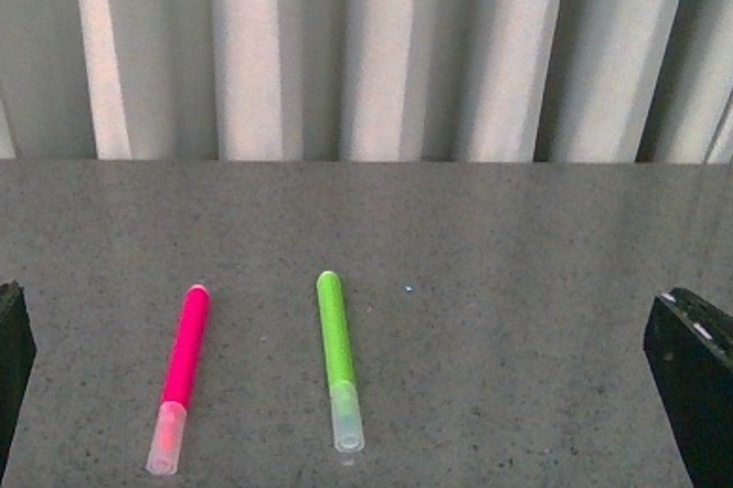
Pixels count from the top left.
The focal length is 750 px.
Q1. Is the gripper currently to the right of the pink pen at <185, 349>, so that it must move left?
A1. yes

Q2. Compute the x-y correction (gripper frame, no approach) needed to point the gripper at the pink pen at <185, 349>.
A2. 5.7 cm to the left; 26.5 cm down.

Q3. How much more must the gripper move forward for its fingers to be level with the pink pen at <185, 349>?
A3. Approx. 25.2 cm.

